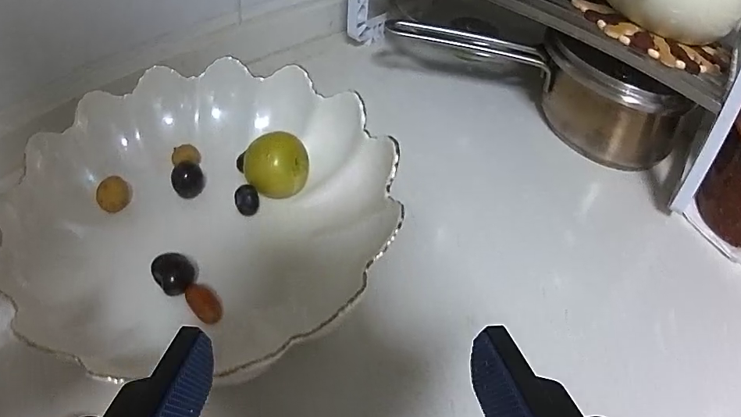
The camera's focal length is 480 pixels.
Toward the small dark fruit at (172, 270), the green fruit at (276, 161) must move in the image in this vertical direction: down.
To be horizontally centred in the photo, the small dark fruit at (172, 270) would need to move right.
